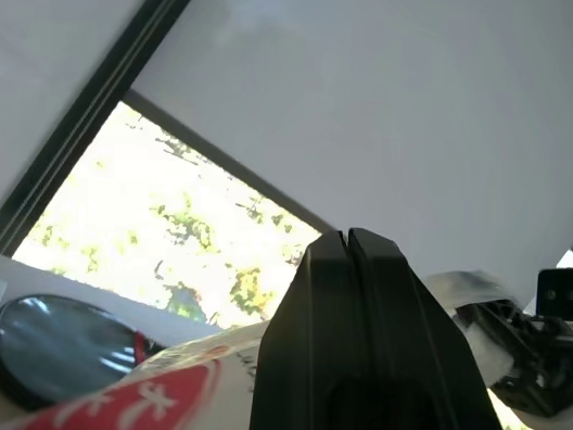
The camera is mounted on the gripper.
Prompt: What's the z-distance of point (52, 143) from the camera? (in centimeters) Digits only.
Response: 71.0

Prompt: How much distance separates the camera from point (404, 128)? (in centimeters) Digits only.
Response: 99.5

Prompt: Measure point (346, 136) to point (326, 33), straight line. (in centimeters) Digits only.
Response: 22.4

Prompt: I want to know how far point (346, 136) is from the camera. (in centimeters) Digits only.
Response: 96.6

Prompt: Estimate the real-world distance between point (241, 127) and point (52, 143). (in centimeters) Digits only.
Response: 34.9

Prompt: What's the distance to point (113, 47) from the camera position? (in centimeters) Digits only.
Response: 68.5

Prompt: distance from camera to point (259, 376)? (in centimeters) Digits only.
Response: 6.4

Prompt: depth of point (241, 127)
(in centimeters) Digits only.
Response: 89.7

